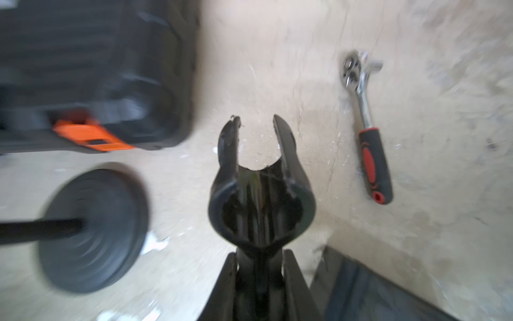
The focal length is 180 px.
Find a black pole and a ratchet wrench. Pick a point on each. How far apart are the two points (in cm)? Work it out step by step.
Black pole: pixel (52, 228), depth: about 14.4 cm
Ratchet wrench: pixel (358, 66), depth: about 18.8 cm
Difference across the image: about 30.6 cm
Depth difference = 18.8 - 14.4 = 4.4 cm
Straight-line distance = sqrt(difference across the image^2 + depth difference^2) = sqrt(30.6^2 + 4.4^2) = 30.9 cm
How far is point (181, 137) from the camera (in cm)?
18.4
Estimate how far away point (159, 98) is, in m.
0.146
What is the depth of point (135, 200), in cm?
17.8
